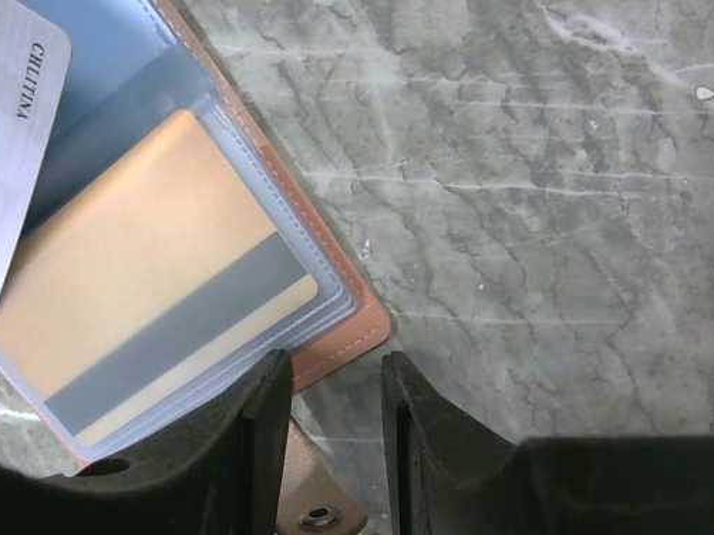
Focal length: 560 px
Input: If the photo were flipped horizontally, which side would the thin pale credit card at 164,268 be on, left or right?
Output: Right.
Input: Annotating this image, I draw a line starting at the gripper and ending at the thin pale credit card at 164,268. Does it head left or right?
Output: Left.
